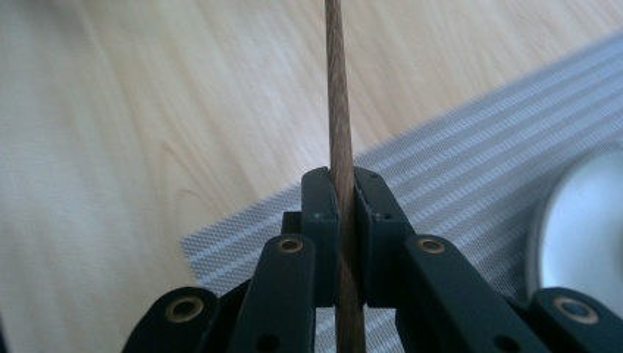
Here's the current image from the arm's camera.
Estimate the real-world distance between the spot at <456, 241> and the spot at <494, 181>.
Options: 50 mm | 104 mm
50 mm

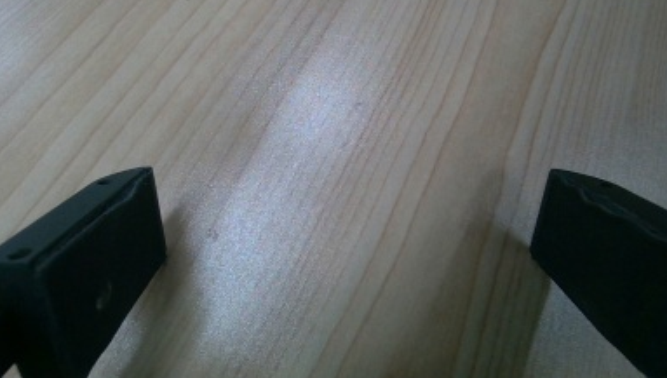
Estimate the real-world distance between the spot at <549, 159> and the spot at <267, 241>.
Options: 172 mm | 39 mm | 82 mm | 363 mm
82 mm

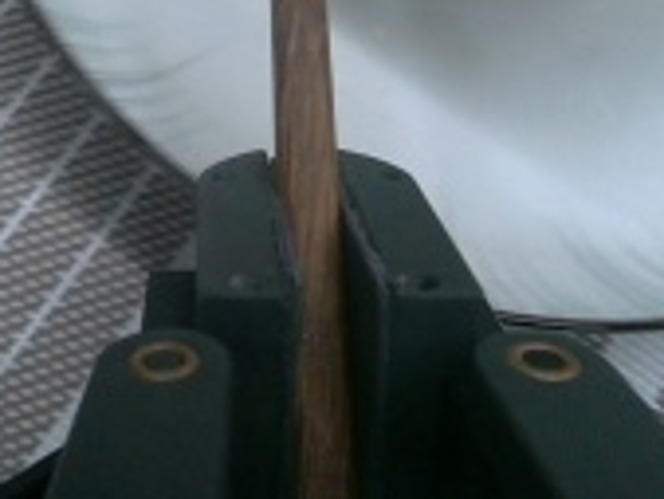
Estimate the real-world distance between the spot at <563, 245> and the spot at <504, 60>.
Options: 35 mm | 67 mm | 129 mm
35 mm

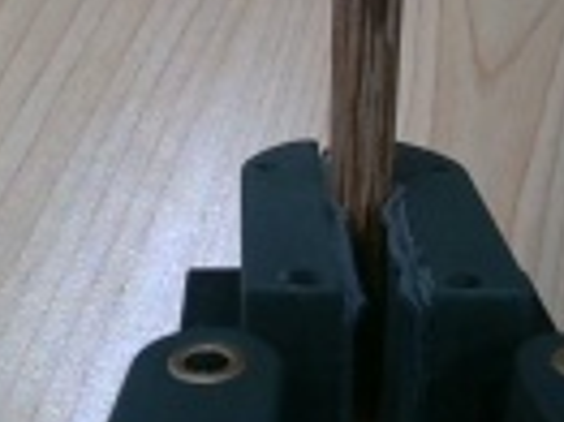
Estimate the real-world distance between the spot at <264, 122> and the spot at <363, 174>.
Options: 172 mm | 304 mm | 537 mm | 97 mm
97 mm

